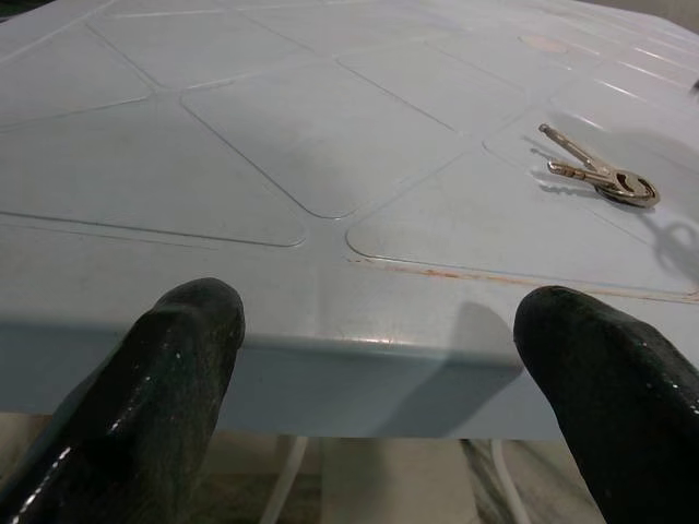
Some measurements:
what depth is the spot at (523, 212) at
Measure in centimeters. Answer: 17.6
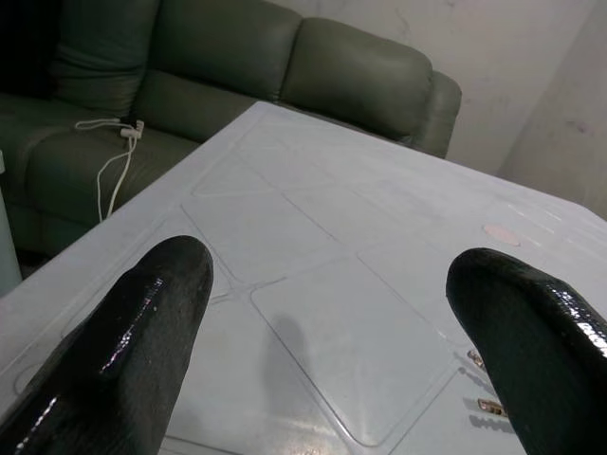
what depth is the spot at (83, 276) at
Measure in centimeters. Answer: 19.9
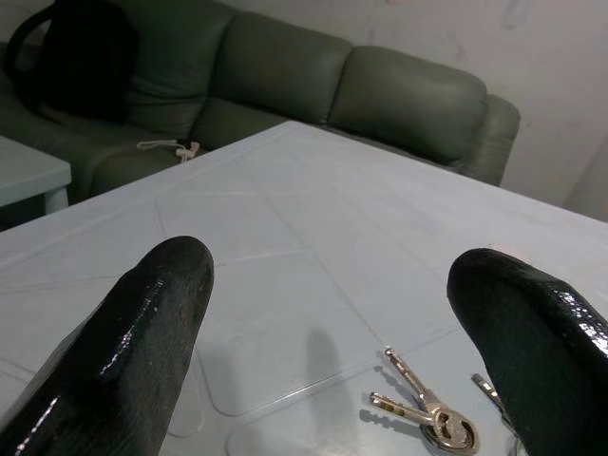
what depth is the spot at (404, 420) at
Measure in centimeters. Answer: 18.9
